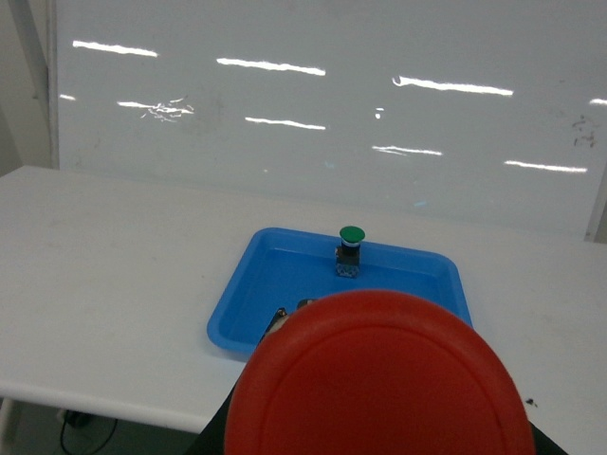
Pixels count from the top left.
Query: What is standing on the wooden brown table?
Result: The table is white, not brown.
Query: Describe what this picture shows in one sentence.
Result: A large red round object fills the foreground, in front of a blue tray on a white table that holds a small green-topped item, with a shiny pale panel behind.
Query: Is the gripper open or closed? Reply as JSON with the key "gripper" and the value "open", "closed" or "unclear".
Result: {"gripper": "unclear"}
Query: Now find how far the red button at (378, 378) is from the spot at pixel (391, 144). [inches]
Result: Approx. 29.6 inches
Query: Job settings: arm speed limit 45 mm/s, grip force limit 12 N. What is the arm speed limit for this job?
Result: The arm speed limit is 45 mm/s.
